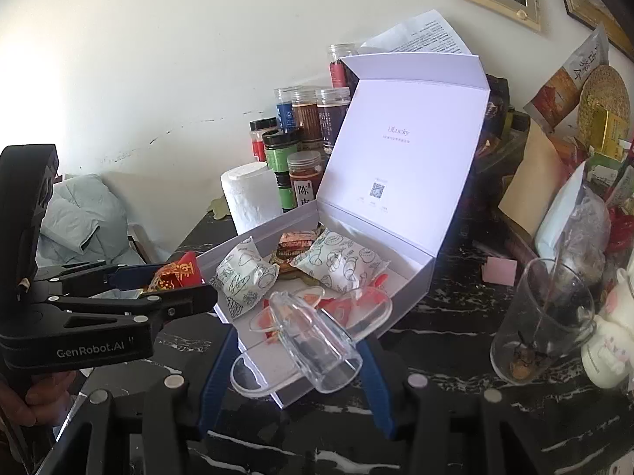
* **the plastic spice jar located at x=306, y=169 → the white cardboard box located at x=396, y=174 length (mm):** 164
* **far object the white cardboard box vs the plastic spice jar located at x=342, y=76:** plastic spice jar
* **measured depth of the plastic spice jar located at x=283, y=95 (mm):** 471
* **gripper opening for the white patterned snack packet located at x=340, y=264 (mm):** 85
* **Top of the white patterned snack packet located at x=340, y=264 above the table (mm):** 57
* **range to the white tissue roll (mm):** 381
